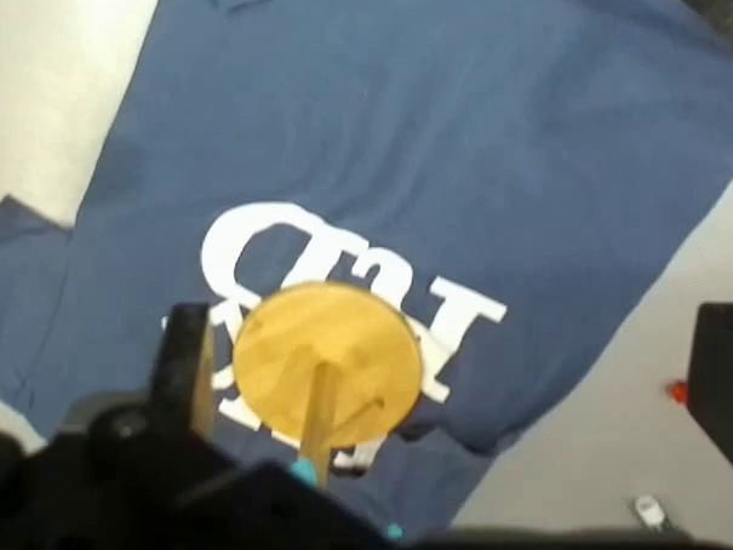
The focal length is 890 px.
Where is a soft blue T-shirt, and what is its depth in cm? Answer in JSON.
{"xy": [441, 122], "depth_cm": 68.2}
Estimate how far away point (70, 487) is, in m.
0.112
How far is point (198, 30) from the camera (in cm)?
67.8
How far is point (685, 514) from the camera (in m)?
0.789
